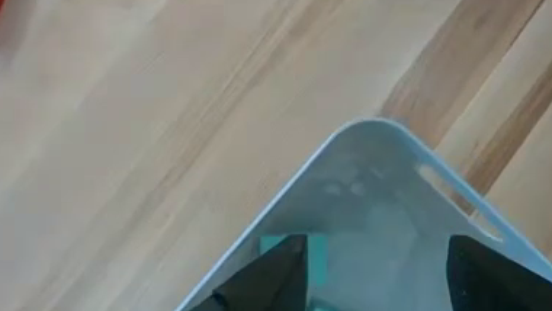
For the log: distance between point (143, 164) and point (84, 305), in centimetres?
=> 8.5 cm
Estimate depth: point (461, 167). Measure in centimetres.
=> 28.5 cm
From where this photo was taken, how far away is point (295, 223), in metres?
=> 0.278 m
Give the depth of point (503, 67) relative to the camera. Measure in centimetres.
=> 29.0 cm
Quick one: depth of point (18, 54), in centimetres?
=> 28.6 cm
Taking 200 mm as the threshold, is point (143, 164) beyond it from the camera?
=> yes
